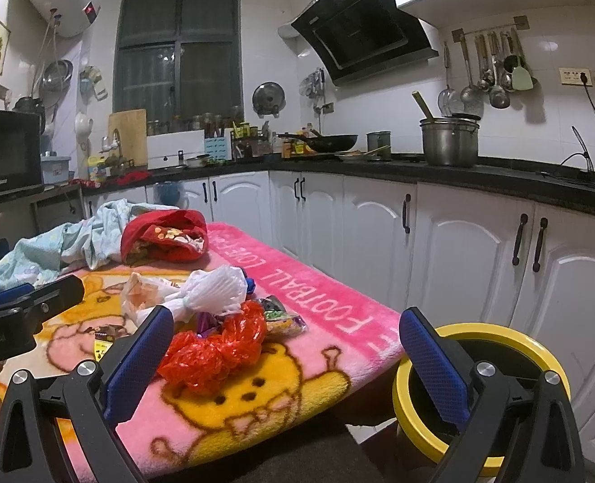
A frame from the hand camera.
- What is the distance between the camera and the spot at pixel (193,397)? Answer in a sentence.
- Relative to the camera, the spot at pixel (193,397) sits at a depth of 235 millimetres.
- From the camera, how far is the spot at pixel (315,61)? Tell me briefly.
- The depth at the spot at pixel (315,61) is 2014 millimetres.
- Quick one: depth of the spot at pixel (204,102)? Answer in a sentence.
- The spot at pixel (204,102) lies at roughly 2089 millimetres from the camera.
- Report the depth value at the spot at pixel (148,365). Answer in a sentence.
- The camera is separated from the spot at pixel (148,365) by 85 millimetres.
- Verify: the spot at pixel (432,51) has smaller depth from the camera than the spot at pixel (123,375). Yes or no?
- No
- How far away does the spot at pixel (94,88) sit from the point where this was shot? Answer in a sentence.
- The camera is separated from the spot at pixel (94,88) by 1525 millimetres.
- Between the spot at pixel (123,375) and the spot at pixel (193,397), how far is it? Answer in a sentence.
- distance from the spot at pixel (193,397) to the spot at pixel (123,375) is roughly 209 millimetres
